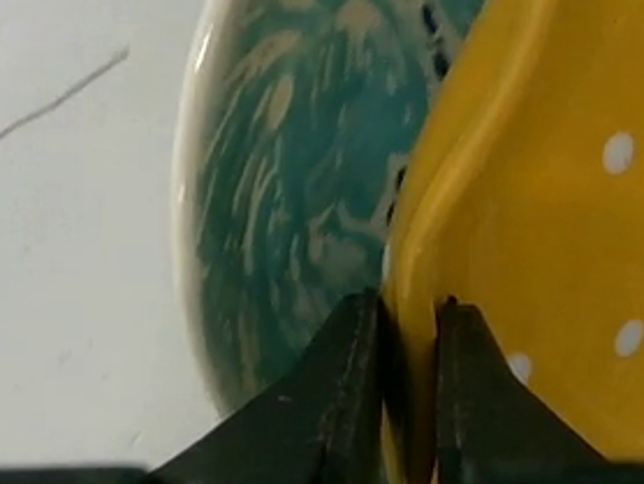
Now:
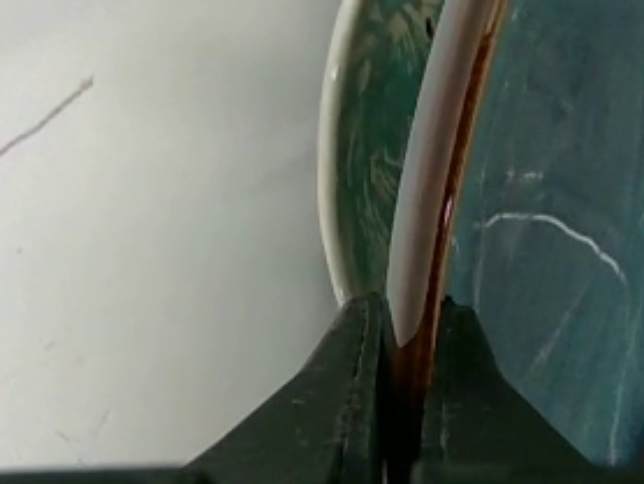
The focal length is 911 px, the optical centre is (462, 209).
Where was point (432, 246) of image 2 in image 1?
moved
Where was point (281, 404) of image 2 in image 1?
on the gripper
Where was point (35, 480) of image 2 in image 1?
on the gripper
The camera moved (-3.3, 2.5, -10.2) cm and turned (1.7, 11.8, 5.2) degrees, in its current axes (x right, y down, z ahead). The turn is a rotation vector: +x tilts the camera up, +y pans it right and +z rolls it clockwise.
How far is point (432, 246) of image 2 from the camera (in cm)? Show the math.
In image 1: it moved, so can't triangulate
Depth by eye ~ 10.3 cm
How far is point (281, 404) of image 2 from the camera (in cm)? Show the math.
In image 1: it moves with the camera, so can't triangulate
Depth by eye ~ 9.8 cm
